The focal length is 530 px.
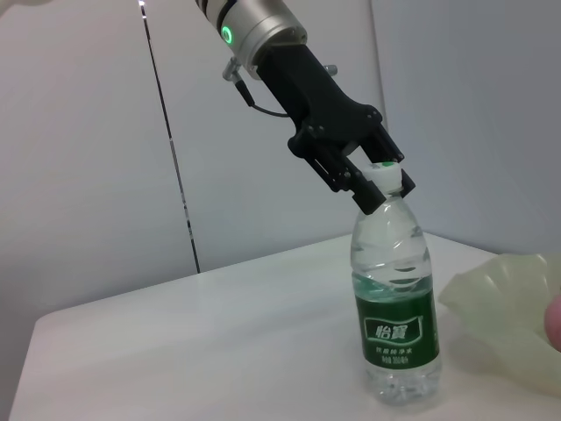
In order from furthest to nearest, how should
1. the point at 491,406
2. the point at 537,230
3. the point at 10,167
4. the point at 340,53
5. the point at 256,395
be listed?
the point at 340,53, the point at 10,167, the point at 537,230, the point at 256,395, the point at 491,406

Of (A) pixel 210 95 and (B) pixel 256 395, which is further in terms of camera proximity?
(A) pixel 210 95

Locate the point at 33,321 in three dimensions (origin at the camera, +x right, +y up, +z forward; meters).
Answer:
(-0.369, -0.160, 0.784)

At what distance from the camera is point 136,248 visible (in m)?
0.83

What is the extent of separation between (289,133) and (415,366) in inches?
20.68

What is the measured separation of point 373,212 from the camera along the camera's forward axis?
0.42 metres

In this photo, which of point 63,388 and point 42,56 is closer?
point 63,388

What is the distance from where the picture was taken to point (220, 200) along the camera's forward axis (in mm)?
858

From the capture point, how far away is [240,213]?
873mm

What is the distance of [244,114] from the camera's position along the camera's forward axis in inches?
33.28

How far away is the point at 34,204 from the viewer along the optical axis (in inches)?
30.05

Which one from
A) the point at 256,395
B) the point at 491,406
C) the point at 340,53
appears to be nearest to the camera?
the point at 491,406

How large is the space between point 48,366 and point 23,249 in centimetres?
23.9

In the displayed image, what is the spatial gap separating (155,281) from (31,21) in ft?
1.35

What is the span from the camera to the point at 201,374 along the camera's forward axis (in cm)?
51.7

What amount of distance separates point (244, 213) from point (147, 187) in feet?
0.52

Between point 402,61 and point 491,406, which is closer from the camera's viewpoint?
point 491,406

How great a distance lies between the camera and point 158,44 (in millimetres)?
789

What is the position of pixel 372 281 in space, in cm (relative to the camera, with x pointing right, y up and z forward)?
(6.9, -5.5, 42.4)

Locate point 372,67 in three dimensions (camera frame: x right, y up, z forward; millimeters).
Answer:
(142, 241, 887)

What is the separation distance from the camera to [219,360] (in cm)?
54.1

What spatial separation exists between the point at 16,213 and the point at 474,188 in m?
0.64

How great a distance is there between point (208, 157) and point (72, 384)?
407 mm
